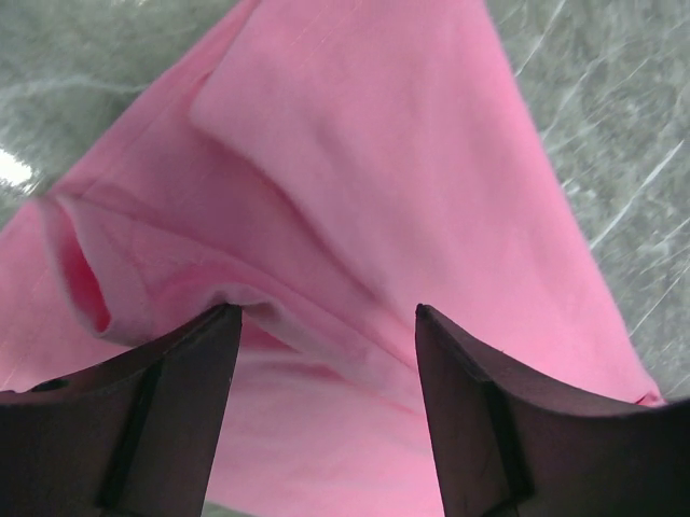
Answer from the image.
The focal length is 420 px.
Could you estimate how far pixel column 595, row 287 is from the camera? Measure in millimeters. 251 millimeters
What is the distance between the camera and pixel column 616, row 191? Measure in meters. 0.228 meters
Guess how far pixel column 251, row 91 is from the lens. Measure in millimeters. 128 millimeters
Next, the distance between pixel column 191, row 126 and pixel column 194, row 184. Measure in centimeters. 1.8 centimeters
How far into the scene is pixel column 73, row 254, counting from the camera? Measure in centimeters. 12.9 centimeters
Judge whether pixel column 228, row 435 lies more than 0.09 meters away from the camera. yes
